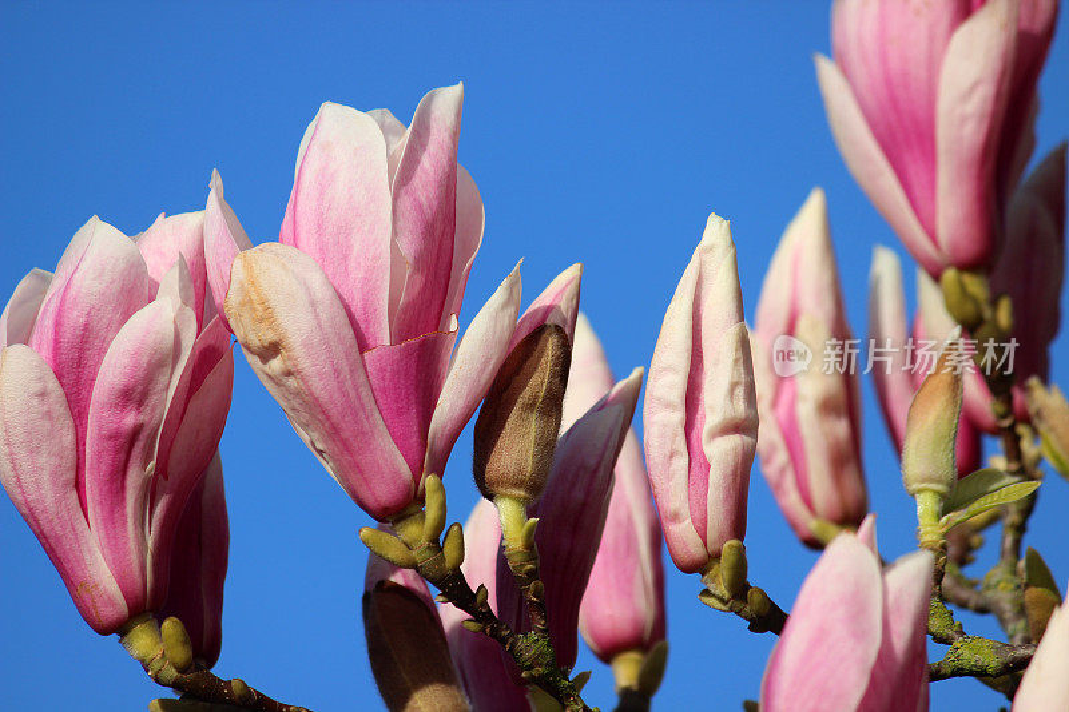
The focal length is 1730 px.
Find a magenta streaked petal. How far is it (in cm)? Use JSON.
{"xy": [131, 436], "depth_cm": 33.0}
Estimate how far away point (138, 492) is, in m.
0.336
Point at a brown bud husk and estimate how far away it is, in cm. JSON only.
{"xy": [523, 417], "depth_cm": 33.5}
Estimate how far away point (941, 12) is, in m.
0.437
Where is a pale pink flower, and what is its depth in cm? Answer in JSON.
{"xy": [702, 408], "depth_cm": 35.1}
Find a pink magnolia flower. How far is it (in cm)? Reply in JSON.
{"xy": [372, 298], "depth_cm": 32.2}
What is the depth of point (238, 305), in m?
0.314
